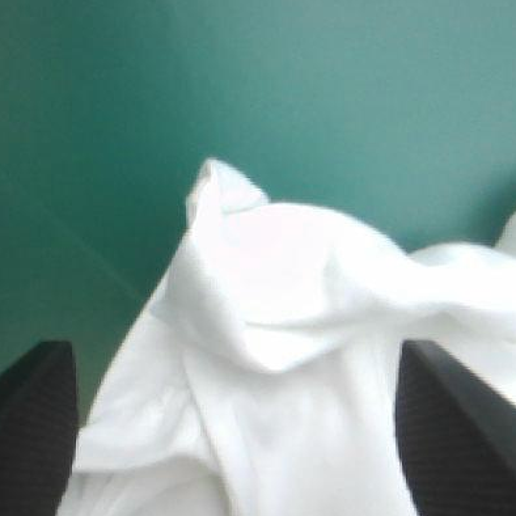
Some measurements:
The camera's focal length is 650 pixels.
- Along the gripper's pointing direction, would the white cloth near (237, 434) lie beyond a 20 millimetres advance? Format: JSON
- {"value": true}
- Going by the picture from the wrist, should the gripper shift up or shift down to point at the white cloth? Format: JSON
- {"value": "down"}
